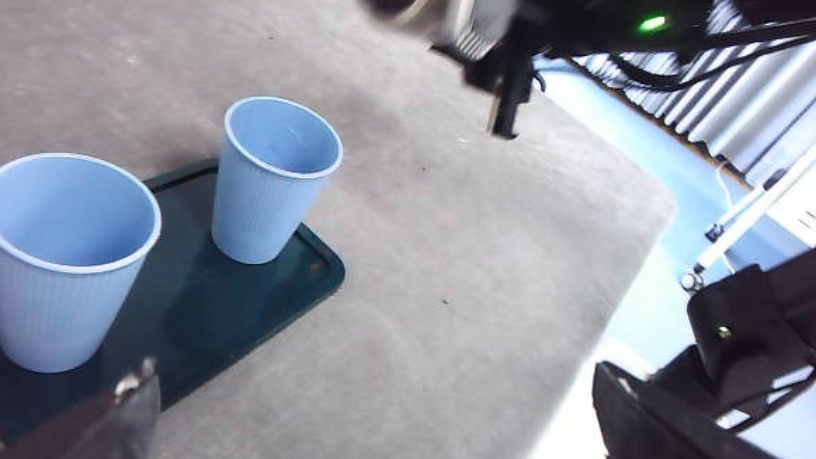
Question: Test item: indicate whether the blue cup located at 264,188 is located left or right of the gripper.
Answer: left

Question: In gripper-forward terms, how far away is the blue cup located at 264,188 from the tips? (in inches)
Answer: 12.0 inches

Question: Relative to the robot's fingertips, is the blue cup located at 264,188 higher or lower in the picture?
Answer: higher

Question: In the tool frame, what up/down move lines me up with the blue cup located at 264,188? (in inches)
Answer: 2.1 inches down

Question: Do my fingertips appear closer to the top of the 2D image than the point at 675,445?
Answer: yes

